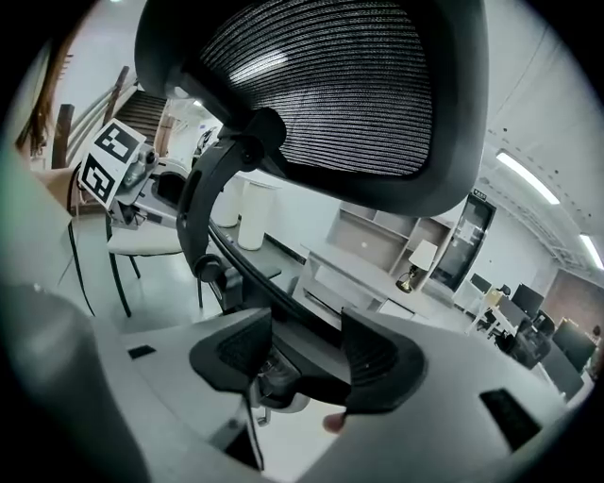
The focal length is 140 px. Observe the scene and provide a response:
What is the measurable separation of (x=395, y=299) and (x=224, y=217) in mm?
2077

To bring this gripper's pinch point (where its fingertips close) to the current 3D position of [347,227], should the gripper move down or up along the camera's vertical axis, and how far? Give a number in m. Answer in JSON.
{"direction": "up", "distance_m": 0.168}

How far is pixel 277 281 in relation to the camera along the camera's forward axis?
4.325ft

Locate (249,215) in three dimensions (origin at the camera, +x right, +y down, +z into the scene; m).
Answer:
(-0.576, -0.261, 1.435)

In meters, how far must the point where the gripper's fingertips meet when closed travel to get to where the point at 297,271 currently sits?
1.475

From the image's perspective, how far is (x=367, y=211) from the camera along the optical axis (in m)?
1.136

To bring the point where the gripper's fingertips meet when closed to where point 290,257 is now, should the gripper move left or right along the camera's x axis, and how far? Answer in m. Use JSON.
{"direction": "left", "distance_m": 0.168}

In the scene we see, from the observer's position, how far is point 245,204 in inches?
56.16

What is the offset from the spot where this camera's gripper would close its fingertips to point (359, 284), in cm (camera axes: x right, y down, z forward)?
(36.0, 23.2, 76.0)

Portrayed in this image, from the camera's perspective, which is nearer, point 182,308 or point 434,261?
point 182,308

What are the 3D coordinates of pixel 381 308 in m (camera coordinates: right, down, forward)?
(0.504, 0.442, 0.816)

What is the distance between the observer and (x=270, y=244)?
6.007 feet

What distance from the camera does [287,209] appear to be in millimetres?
1656

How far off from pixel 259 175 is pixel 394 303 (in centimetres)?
207.0

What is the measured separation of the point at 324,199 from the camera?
4.586 feet

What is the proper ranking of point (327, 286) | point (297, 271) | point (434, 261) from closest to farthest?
point (434, 261), point (327, 286), point (297, 271)

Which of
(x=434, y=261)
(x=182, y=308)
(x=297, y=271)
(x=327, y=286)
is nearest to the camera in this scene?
(x=182, y=308)

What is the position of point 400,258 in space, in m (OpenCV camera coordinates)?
(0.762, 0.148, 1.003)

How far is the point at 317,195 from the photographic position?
1.429 m

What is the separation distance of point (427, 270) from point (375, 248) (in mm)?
463

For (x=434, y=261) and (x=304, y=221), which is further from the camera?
(x=304, y=221)

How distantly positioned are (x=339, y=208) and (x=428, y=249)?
755 millimetres

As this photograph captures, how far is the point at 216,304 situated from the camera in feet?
2.666

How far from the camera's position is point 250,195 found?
1374mm

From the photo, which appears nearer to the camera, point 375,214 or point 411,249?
point 411,249

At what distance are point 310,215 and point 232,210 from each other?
1103 mm

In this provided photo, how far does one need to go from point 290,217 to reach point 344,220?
66.3 centimetres
